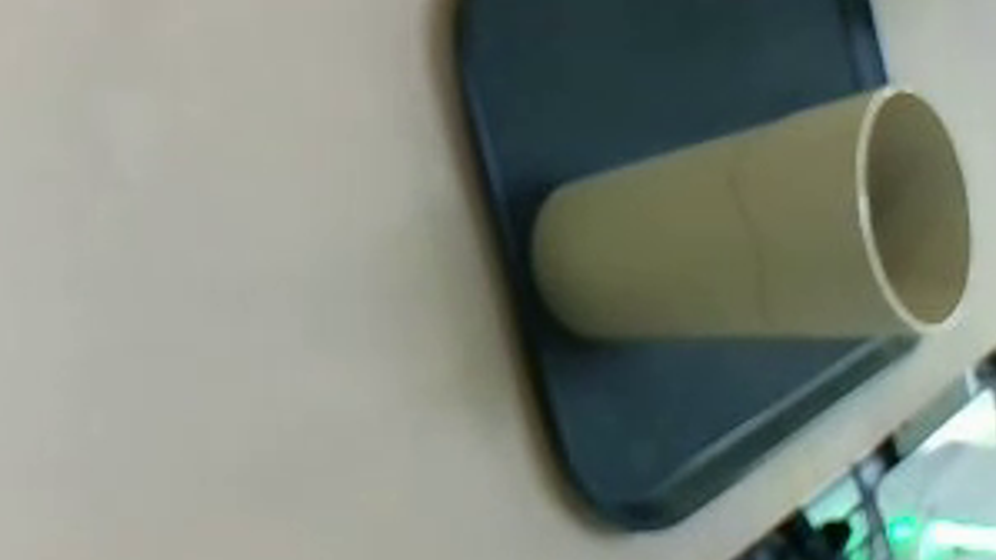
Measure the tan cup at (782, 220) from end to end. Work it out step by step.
Physical size ≈ 16.7 cm
Edge pixels: (535, 243), (966, 204)
Apparent size = √((966 − 535)² + (243 − 204)²) = 433 px
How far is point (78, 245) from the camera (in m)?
0.342
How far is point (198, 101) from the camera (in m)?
0.379
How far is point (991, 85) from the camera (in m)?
0.867
